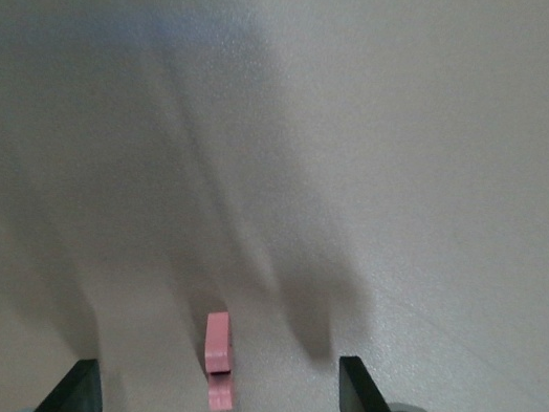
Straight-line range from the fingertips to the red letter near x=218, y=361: 2.3 cm.
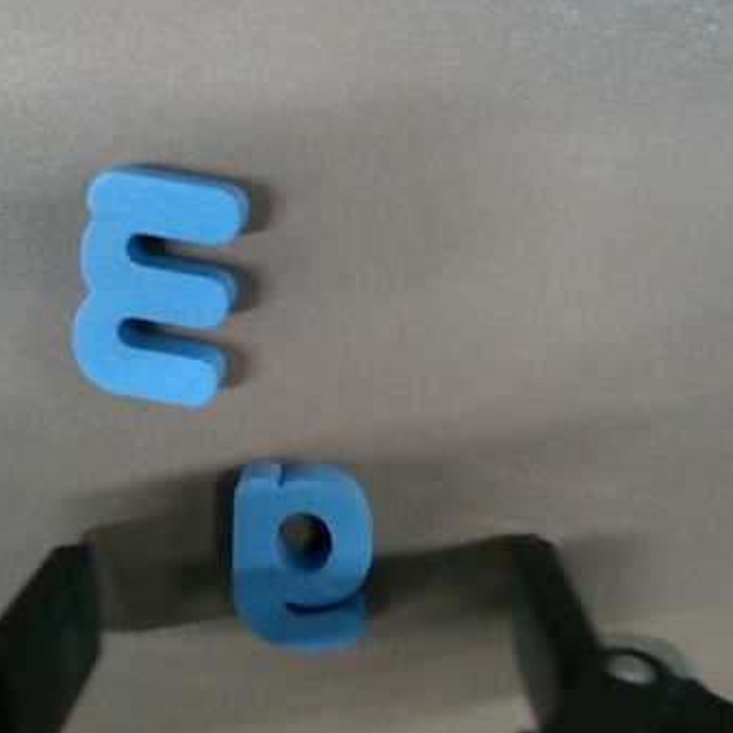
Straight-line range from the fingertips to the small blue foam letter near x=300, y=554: 2.0 cm.
